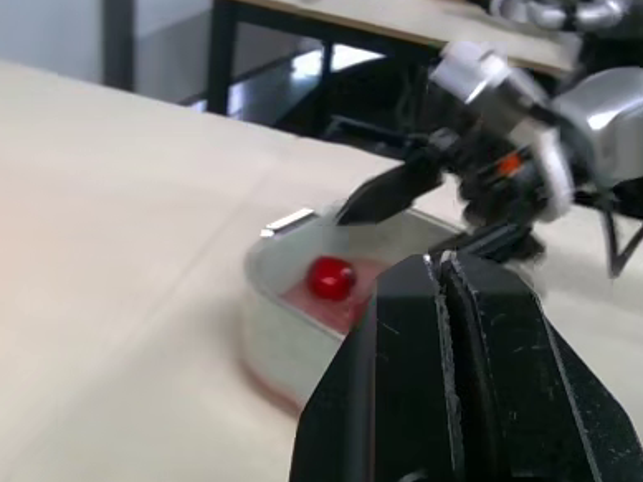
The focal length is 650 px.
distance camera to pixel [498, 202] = 0.341 m
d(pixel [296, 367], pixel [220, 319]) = 0.100 m
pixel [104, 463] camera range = 0.330 m
